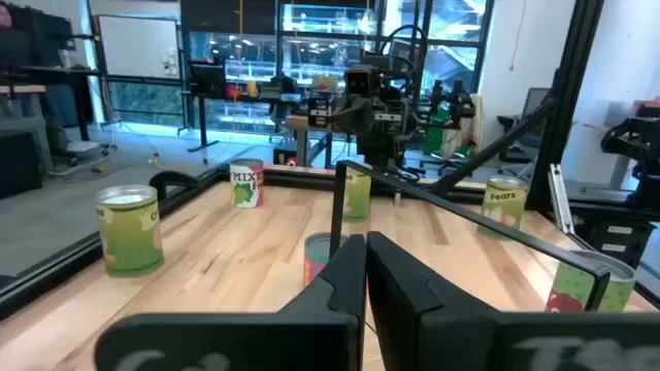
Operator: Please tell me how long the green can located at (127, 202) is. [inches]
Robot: 4.5 inches
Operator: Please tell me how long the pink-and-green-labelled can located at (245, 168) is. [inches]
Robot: 3.7 inches
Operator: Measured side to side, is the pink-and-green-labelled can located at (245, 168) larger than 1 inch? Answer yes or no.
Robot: yes
